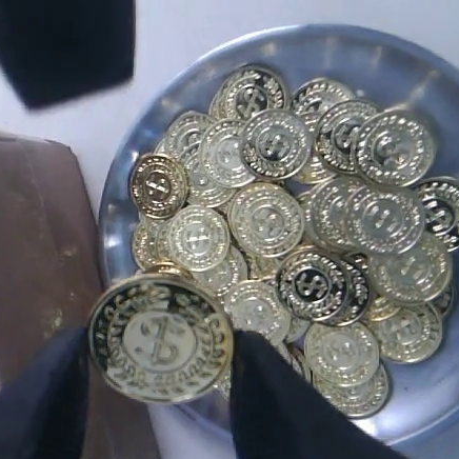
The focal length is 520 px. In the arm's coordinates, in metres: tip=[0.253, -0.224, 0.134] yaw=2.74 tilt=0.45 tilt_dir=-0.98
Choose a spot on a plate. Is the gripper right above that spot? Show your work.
Plate: at (395, 73)
Where the gripper would land: (167, 367)
Error right in the picture ≈ 0.047 m
Error up in the picture ≈ 0.088 m
Picture right, in the arm's axes = (cos(yaw), sin(yaw)) = (cos(2.74), sin(2.74)) = (-0.920, 0.391)
Picture up, in the arm's axes = (-sin(yaw), cos(yaw)) = (-0.391, -0.920)
Move = error right · picture right + error up · picture up = 0.047 · (-0.920, 0.391) + 0.088 · (-0.391, -0.920) = (-0.078, -0.063) m
New position = tip + move = (0.253, -0.224) + (-0.078, -0.063) = (0.175, -0.287) m
Length of the move = √((-0.078)² + (-0.063)²) = 0.100 m
Lined up (within 0.02 m)? 0.100 ≥ 0.02, so no
